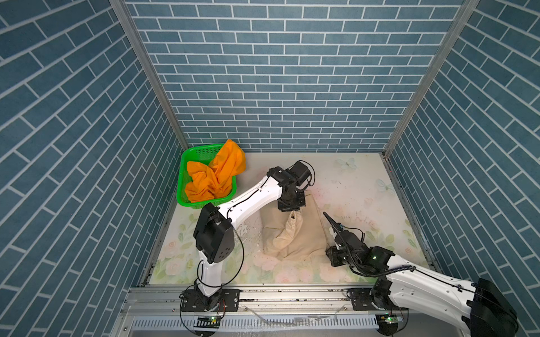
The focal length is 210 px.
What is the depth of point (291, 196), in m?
0.695
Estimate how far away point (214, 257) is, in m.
0.488
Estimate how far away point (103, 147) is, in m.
0.664
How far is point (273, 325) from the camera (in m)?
0.705
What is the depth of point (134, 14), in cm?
75.8
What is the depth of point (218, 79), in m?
0.938
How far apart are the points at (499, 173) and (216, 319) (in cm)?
102.8
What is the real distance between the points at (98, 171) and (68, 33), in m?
0.380
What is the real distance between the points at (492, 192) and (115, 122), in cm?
125.7
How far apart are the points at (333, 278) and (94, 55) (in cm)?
111.1
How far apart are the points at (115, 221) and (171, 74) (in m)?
0.650
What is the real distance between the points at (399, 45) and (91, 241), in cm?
128.9
